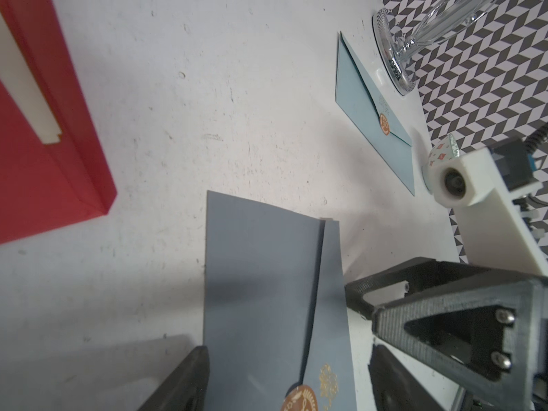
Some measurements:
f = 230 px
Query: Cropping in from just one edge, from which edge, top or bottom, would the round brown wax seal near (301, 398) survive longer than the envelope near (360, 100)? Answer in JSON.
Result: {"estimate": "top"}
Query: Assuming they are the same real size, which would fill more of this camera's frame, the envelope or the round brown wax seal? Answer in JSON.
Result: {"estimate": "the round brown wax seal"}
Query: Towing the round brown wax seal and the envelope away from the lens together, is the envelope the trailing one? Answer in JSON.
Result: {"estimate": "no"}
Query: Measuring the gap starting at the gripper and ending at the envelope, which direction would the ruler point, from the camera's view, right or left? Answer in JSON.
Result: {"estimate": "right"}
Query: Does the right side of the frame lie nearer to the envelope than the left side does? Answer in JSON.
Result: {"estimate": "yes"}
